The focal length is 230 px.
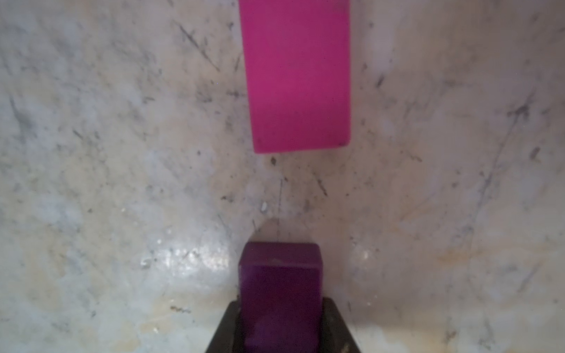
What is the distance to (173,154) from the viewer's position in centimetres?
8.7

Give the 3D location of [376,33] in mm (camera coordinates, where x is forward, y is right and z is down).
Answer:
(79, 30, -43)

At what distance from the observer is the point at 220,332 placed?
7.3cm

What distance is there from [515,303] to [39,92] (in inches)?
7.81

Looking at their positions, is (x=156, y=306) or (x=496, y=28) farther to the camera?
(x=156, y=306)

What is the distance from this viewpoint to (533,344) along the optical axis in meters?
0.100

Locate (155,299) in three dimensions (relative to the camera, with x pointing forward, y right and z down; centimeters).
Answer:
(9.8, -5.5, 5.0)

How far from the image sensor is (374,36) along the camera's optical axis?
7.9 cm

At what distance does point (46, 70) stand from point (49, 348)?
0.378 feet

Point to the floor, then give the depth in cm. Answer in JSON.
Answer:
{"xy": [87, 162], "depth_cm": 8.8}

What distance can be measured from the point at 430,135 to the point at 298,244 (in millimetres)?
60

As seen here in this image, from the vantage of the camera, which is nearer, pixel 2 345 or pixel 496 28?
pixel 496 28

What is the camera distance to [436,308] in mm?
97

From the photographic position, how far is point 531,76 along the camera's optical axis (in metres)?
0.081

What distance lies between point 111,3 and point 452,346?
0.180 m

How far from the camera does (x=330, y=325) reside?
77mm

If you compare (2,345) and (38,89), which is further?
(2,345)

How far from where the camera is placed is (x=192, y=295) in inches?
3.85
